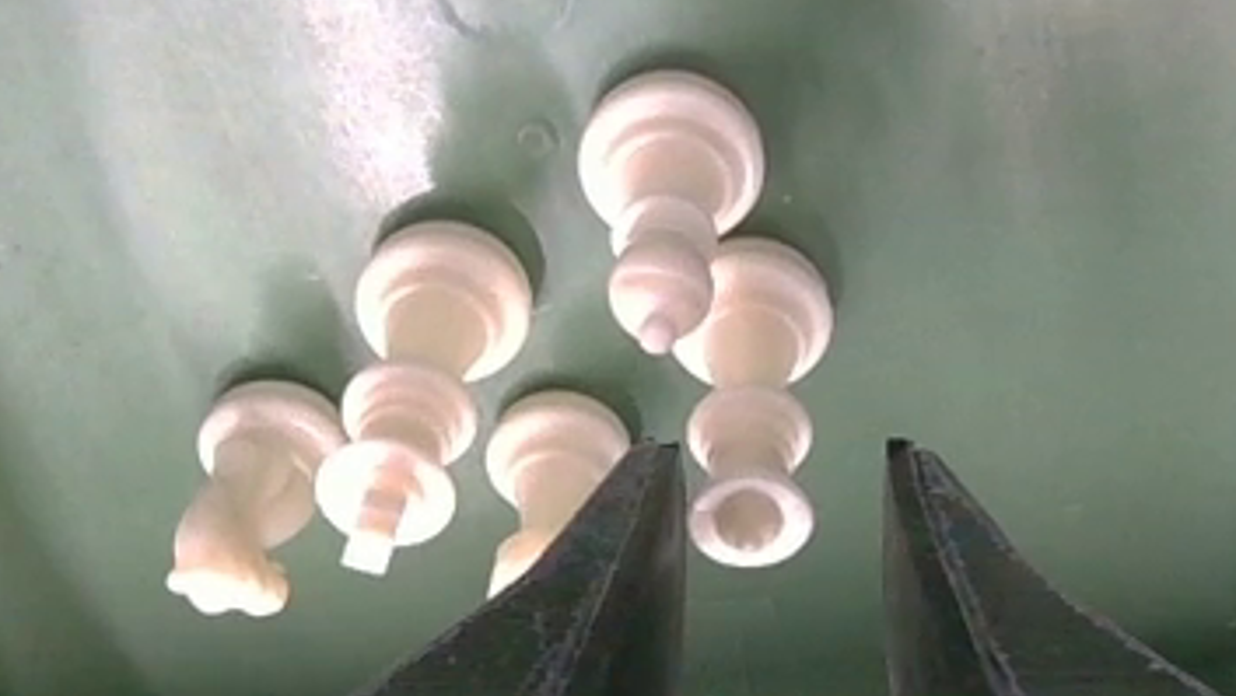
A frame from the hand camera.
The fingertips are 34 mm off the table.
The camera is 145 mm above the table.
